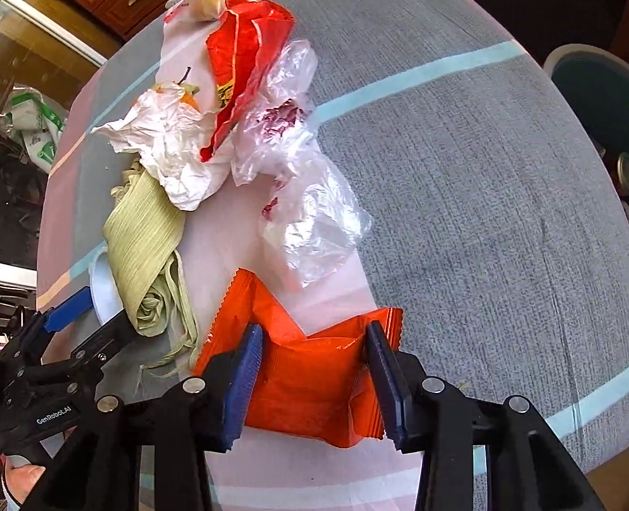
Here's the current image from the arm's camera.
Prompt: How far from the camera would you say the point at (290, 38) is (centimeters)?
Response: Roughly 19.2 centimeters from the viewpoint.

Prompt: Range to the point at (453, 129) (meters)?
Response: Around 0.137 meters.

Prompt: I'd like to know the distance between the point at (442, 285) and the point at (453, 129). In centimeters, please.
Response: It comes to 8.3 centimeters.

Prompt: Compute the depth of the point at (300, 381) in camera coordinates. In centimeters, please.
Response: About 11.2 centimeters from the camera.

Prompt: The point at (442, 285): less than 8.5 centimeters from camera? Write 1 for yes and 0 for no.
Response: 0

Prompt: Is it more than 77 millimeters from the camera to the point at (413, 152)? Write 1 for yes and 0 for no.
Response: 1

